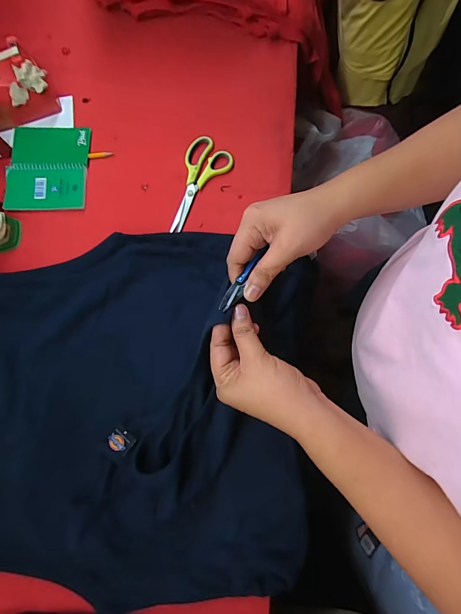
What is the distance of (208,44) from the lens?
621mm

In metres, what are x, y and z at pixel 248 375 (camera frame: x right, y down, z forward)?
(0.017, 0.064, 0.298)

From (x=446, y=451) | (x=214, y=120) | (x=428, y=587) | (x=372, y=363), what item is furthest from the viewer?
(x=214, y=120)

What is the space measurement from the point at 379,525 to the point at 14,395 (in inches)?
19.25

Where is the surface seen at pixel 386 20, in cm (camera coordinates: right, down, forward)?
(33.6, -61.3, 70.0)

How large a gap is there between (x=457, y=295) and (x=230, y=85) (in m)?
0.58

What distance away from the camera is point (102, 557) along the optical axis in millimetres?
436

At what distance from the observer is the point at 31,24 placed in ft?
2.17

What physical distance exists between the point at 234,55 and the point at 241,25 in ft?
0.17

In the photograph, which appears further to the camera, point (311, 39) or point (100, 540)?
point (311, 39)

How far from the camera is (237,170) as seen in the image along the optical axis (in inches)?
22.58

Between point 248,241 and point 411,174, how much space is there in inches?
6.68

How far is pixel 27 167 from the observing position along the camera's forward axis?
1.909ft

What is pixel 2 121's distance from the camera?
58.3 centimetres

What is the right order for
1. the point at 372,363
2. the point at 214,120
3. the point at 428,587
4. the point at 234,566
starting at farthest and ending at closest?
the point at 214,120 > the point at 234,566 > the point at 372,363 > the point at 428,587

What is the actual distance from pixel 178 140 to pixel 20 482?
1.949ft

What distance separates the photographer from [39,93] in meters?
0.56

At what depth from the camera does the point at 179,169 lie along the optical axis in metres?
0.58

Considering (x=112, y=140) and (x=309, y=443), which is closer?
(x=309, y=443)

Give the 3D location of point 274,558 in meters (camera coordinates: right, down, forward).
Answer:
(0.058, 0.332, 0.413)

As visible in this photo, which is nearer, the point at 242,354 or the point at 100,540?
the point at 242,354

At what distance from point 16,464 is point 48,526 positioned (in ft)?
0.31

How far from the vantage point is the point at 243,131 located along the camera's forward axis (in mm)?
589
